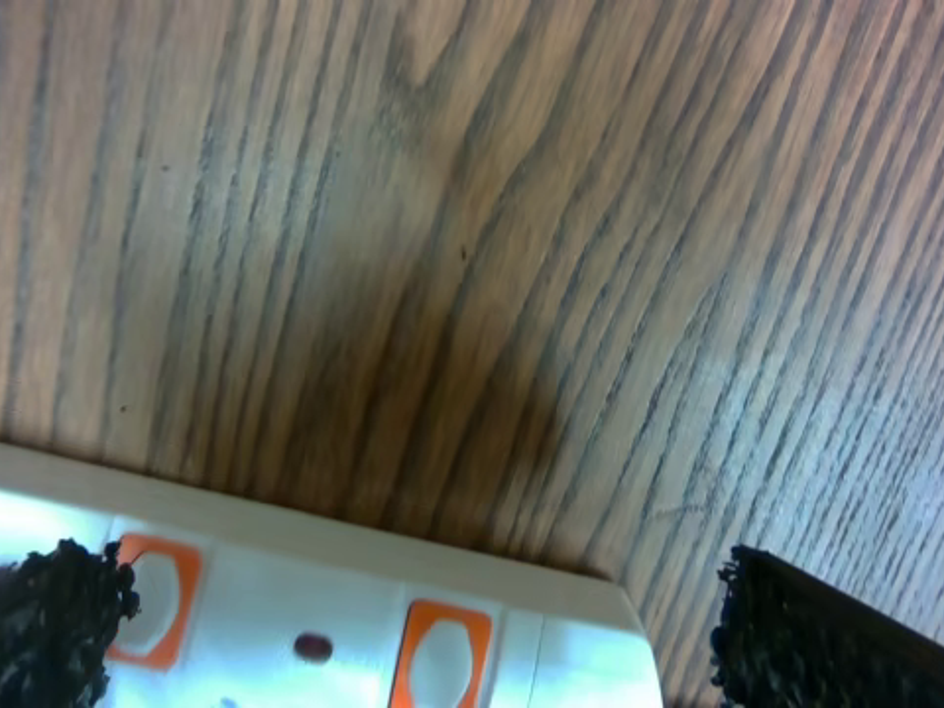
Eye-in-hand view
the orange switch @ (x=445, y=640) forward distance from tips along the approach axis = 0.01 meters.
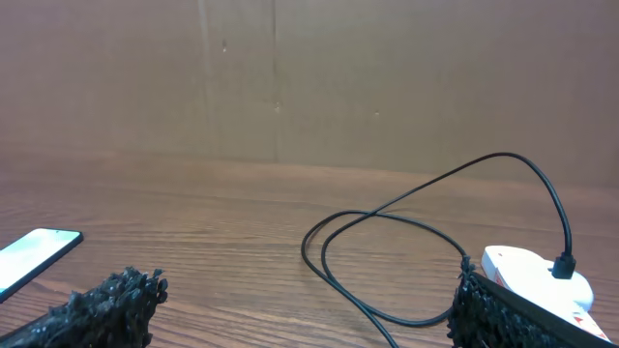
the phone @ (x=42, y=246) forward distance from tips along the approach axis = 0.24 meters.
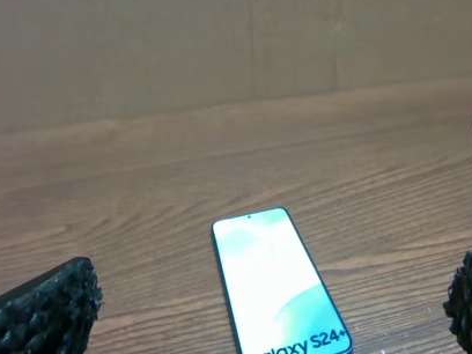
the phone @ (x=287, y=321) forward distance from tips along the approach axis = 0.11 meters.
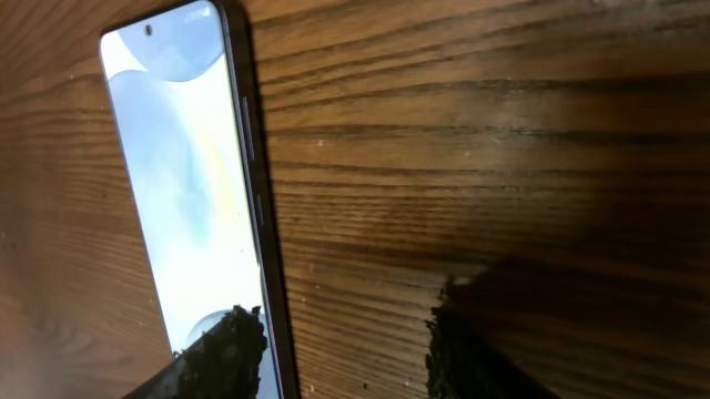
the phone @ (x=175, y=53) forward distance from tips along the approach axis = 0.05 meters.
